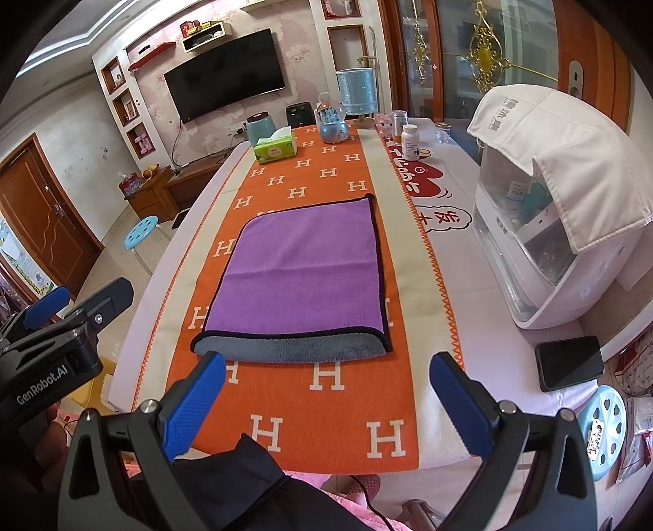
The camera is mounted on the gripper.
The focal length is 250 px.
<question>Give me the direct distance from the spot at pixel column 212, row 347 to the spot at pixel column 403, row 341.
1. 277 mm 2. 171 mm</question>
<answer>1</answer>
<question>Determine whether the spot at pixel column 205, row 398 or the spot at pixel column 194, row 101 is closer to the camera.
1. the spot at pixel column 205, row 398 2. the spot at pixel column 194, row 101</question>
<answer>1</answer>
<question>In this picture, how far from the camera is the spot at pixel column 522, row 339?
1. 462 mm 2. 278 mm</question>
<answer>2</answer>
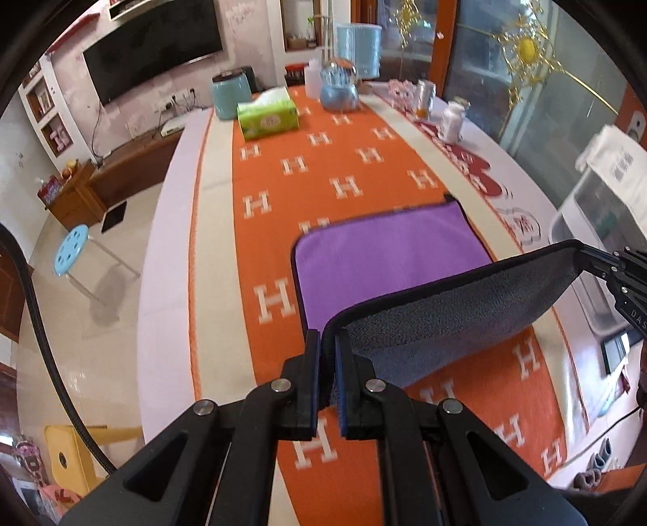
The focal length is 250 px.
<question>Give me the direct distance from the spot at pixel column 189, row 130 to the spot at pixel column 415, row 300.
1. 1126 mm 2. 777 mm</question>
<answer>2</answer>
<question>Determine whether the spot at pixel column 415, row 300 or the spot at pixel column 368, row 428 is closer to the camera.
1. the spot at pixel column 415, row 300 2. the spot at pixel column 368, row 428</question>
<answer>2</answer>
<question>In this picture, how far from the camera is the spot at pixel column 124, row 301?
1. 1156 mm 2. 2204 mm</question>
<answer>1</answer>
